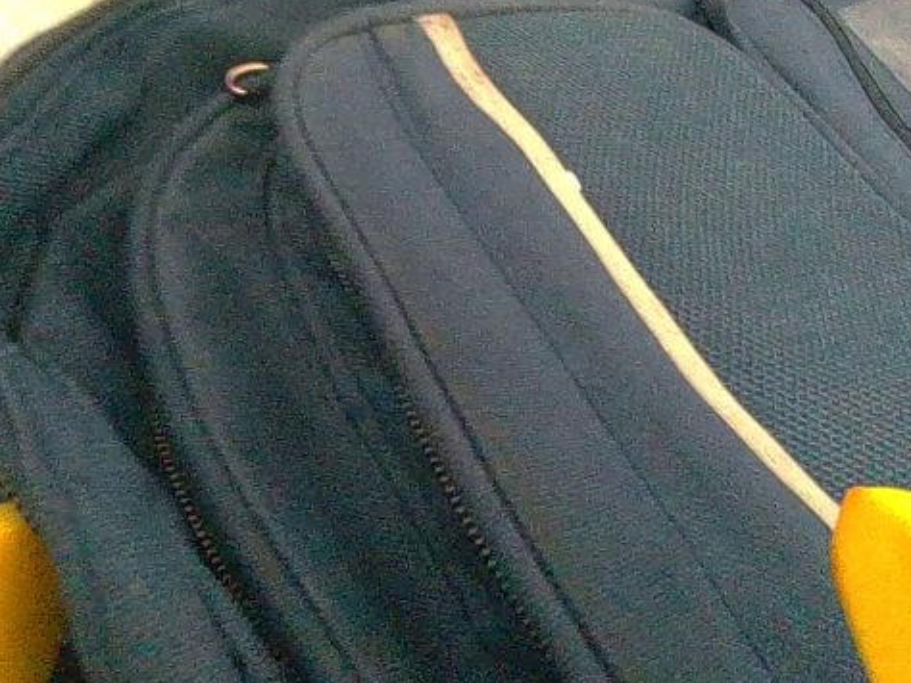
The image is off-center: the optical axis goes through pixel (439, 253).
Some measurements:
Compute the offset of the zip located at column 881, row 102 from the fingertips (where they meet when closed) in the camera frame, x right, y down, z forward, in cm. 13.8, -8.2, 14.3
